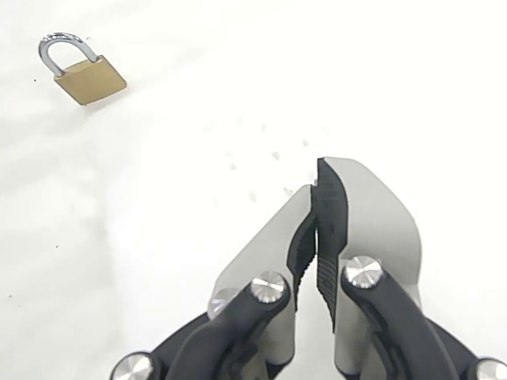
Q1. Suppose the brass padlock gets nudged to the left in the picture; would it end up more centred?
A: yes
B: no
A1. B

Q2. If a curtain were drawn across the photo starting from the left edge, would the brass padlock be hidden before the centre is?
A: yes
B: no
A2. A

